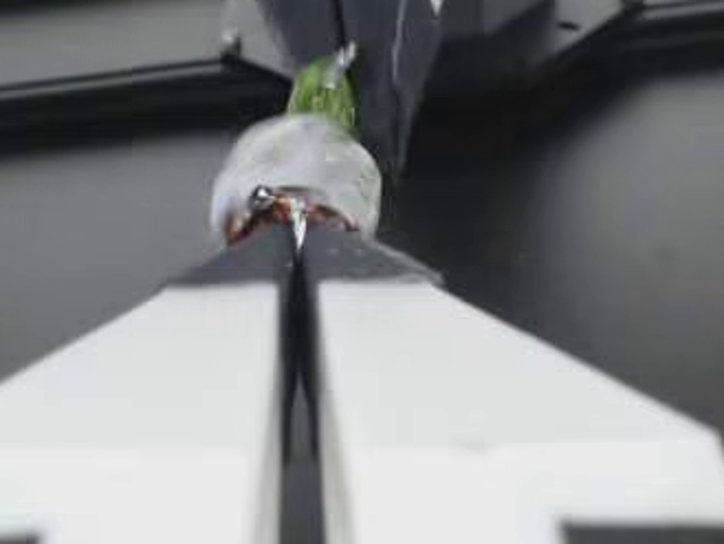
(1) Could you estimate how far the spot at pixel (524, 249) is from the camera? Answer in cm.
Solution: 52.8 centimeters
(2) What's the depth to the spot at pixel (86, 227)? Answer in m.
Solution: 0.584 meters
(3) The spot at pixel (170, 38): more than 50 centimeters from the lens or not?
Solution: yes
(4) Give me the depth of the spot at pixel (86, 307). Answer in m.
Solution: 0.539 meters
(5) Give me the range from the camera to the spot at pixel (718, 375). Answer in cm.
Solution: 45.9 centimeters
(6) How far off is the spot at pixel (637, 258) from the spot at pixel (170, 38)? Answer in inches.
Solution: 12.0 inches
